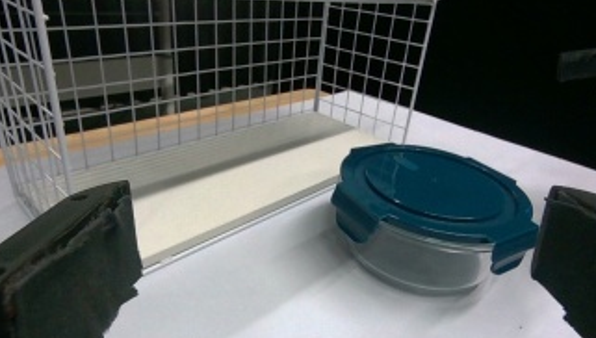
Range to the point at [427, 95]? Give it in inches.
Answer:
That's 35 inches.
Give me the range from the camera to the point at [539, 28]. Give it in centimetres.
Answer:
Maybe 74 centimetres.
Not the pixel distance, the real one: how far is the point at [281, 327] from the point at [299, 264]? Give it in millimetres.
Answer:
I'd say 67 millimetres.
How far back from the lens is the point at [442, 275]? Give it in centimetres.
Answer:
It's about 28 centimetres away.
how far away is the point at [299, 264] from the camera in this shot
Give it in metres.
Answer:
I'd say 0.32 metres.
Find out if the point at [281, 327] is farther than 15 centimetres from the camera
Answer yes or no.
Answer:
yes
